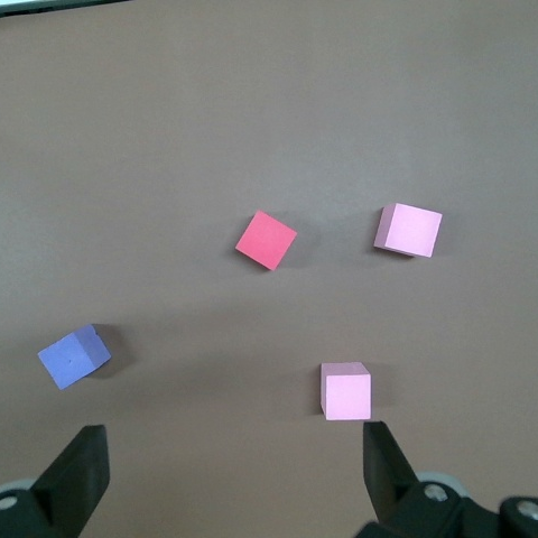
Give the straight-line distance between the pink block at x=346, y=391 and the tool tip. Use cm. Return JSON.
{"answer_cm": 45}

